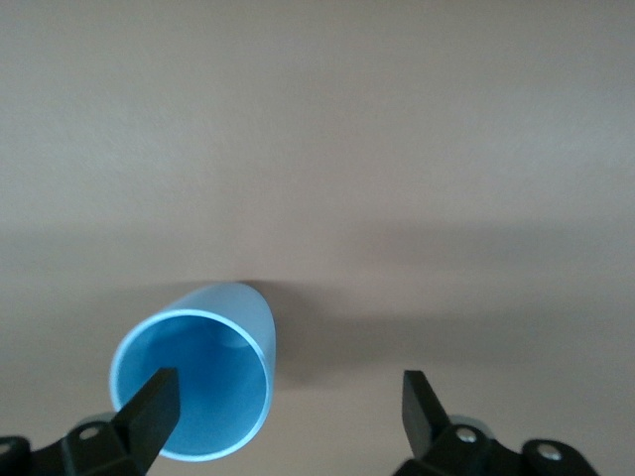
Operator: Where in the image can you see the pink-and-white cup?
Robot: I can't spot any pink-and-white cup.
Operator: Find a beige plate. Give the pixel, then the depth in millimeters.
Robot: No beige plate in view, so I can't say.
